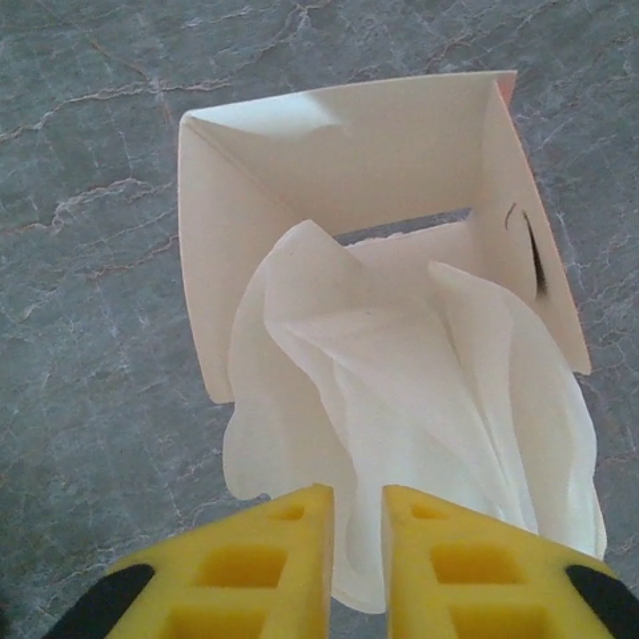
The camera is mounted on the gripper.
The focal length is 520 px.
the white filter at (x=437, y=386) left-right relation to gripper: right
